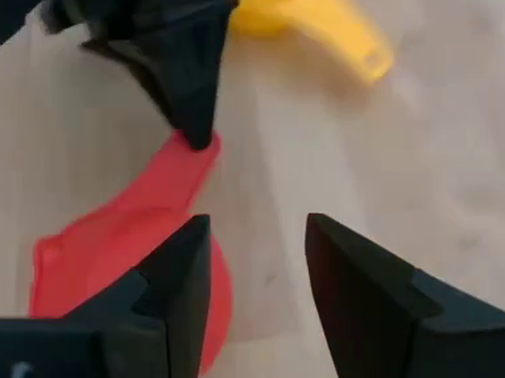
Is the yellow cup sitting left or right of the fingertips? Answer: right
Determine the axial distance between the fingertips and the yellow cup. Use inches. Roughly is fine. Number only. Answer: 7
